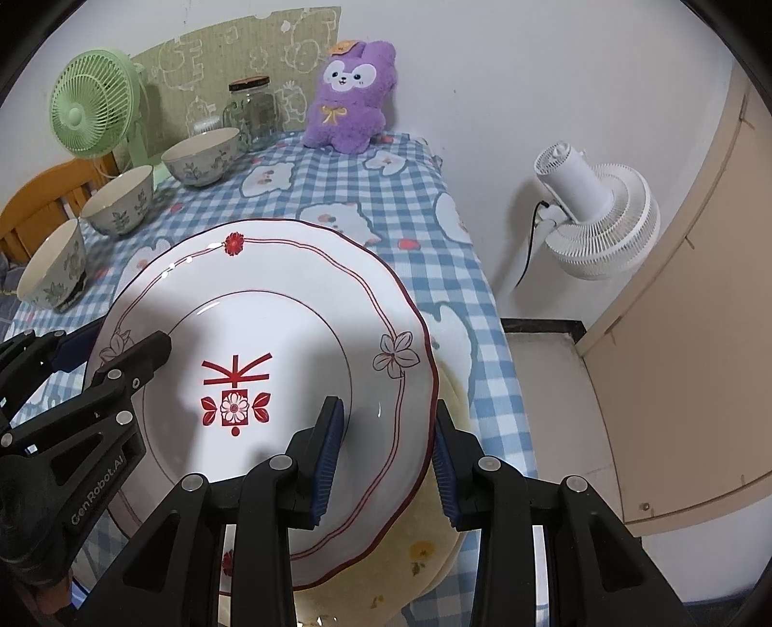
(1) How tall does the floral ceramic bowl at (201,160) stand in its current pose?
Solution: 7.0 centimeters
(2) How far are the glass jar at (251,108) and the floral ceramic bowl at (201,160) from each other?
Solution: 16.1 centimeters
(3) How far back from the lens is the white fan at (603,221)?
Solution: 41.8 centimeters
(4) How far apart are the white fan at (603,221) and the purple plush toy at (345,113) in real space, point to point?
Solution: 49.5 centimeters
